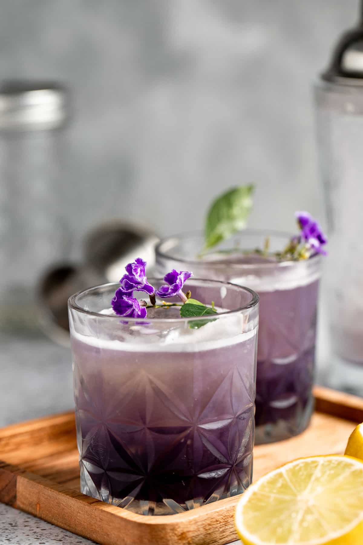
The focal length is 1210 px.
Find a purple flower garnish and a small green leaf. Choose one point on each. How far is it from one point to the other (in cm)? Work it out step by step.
Purple flower garnish: pixel (311, 231), depth ≈ 59.1 cm
Small green leaf: pixel (228, 215), depth ≈ 62.5 cm
Offset across the image ≈ 4.1 cm
Depth offset = 62.5 - 59.1 = 3.4 cm
Total distance = √(offset across the image² + depth offset²) = √(4.1² + 3.4²) = 5.3 cm
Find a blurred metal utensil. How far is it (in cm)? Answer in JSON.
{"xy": [90, 271], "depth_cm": 80.7}
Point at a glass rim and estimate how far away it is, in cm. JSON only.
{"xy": [181, 319], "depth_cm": 48.0}
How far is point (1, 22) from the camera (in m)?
0.831
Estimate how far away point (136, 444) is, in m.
0.495
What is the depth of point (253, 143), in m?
0.903
